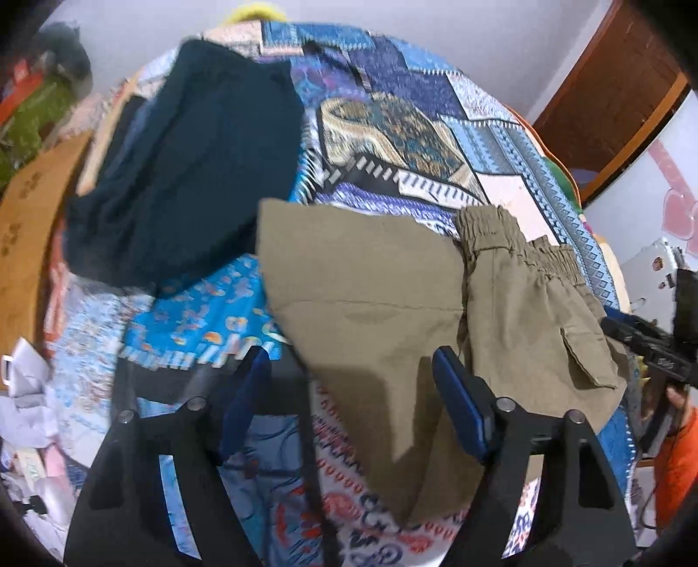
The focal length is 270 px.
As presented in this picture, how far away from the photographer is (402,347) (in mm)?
123

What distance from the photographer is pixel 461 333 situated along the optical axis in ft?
0.47

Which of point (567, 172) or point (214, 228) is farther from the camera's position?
point (567, 172)

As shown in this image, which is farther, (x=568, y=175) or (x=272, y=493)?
(x=568, y=175)

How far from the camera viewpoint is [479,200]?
0.29 metres

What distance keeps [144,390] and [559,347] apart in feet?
0.99

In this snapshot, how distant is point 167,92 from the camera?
19.6cm

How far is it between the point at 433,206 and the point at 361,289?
0.504 ft

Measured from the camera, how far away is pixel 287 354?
0.437ft

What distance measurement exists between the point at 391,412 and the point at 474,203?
0.26 m

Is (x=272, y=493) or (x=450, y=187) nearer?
(x=272, y=493)

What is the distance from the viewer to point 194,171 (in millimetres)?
221

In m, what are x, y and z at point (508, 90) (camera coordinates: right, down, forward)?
(1.188, -1.430, 1.367)

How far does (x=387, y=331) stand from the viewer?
0.413ft

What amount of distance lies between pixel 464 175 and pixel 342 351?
28.8cm

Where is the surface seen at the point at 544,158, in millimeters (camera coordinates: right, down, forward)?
(369, -233, 371)

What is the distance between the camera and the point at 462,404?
76mm
